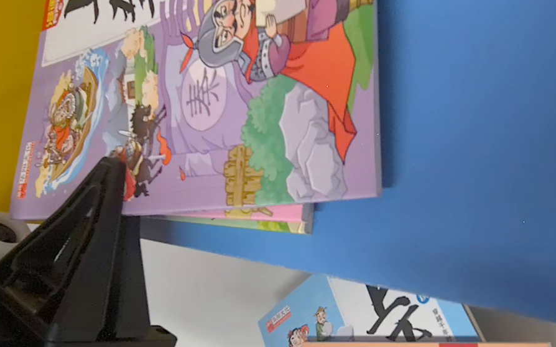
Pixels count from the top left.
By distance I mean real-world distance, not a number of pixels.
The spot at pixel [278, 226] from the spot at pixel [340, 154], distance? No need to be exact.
4 centimetres
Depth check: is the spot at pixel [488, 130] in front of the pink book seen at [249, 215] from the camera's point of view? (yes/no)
yes
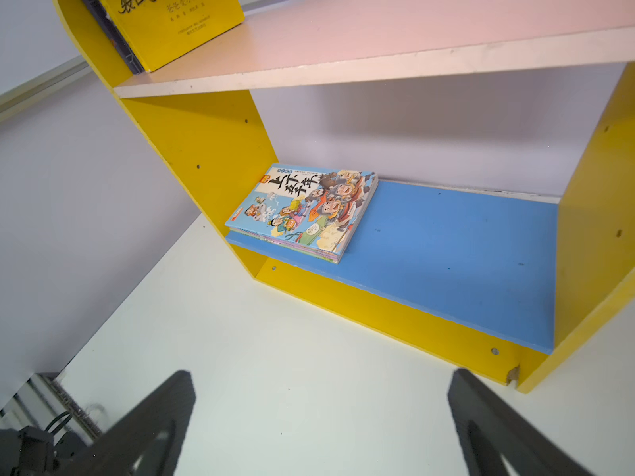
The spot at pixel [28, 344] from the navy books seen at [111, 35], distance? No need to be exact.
66 centimetres
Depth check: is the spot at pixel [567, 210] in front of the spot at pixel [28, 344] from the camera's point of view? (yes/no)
yes
